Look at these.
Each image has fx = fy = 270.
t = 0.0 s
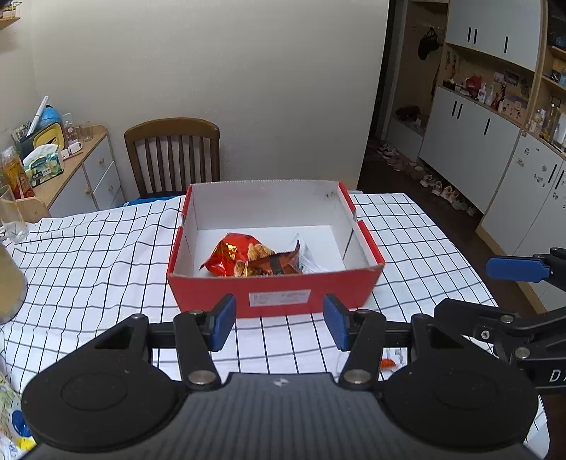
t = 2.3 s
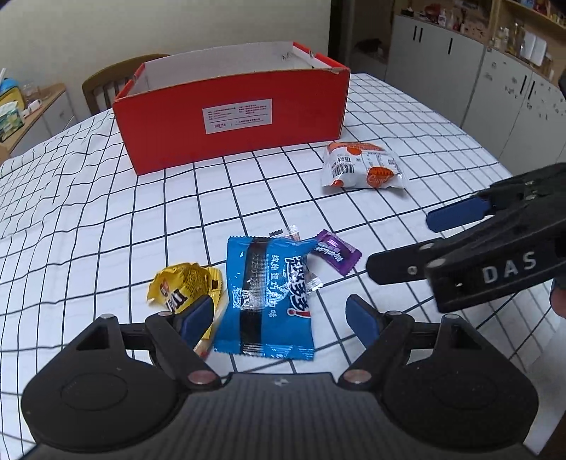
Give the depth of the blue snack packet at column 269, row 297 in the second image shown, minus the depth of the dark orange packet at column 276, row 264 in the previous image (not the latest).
-19.8 cm.
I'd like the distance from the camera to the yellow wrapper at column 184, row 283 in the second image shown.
16.1 cm.
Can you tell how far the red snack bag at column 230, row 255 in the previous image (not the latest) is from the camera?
40.6 cm.
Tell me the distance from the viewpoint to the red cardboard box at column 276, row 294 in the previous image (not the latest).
33.6 cm.
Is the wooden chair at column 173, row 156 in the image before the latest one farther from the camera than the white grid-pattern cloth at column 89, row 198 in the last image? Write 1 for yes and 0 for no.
1
